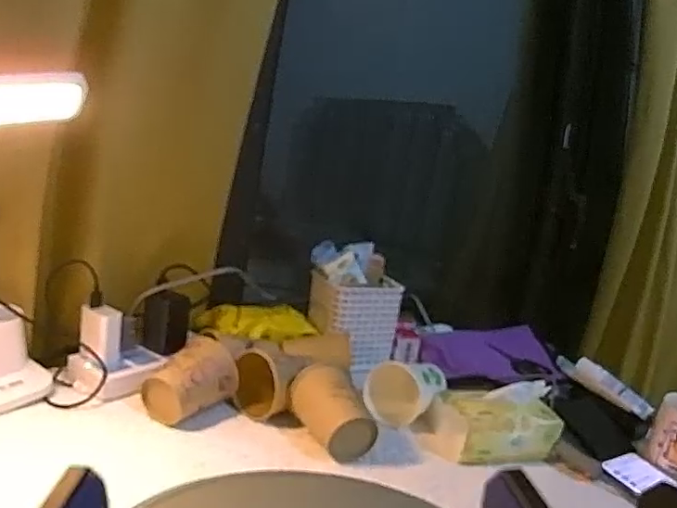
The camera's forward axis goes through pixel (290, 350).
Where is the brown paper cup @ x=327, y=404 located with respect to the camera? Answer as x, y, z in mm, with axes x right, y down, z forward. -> (39, 67, 542)
